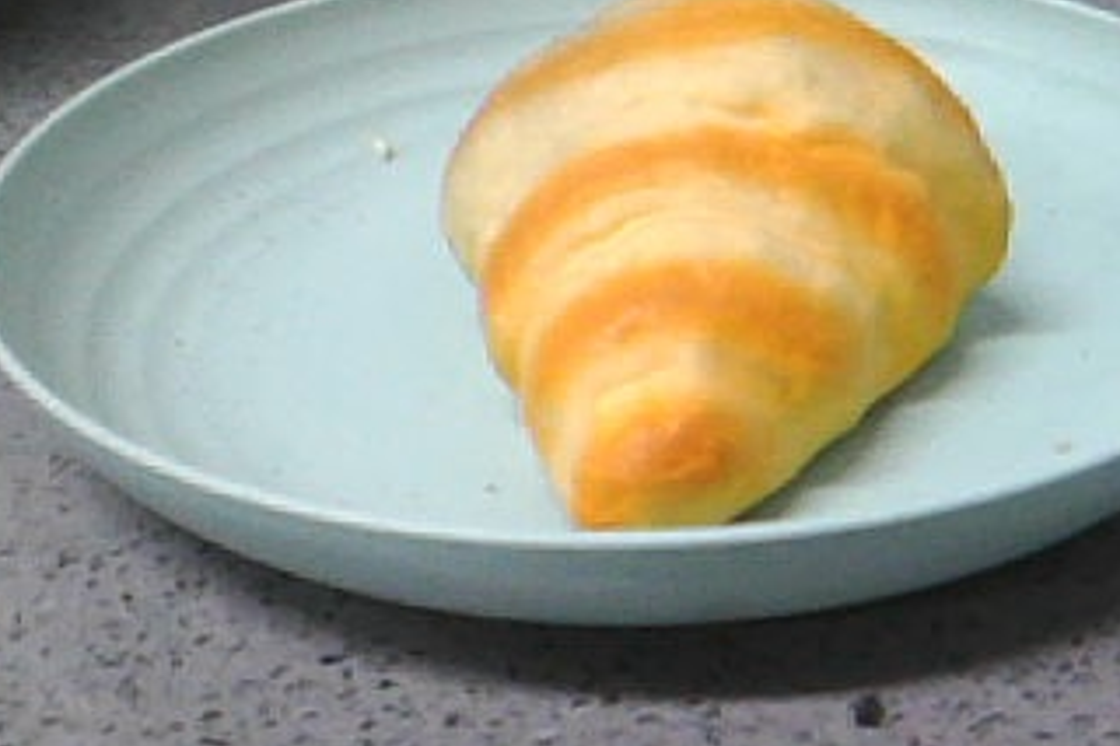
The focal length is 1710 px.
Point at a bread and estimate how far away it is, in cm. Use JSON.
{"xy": [726, 229], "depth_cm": 22.7}
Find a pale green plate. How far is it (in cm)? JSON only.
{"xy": [201, 302], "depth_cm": 27.8}
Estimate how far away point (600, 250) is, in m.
0.228
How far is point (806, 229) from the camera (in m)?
0.232
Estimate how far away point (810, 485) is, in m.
0.241
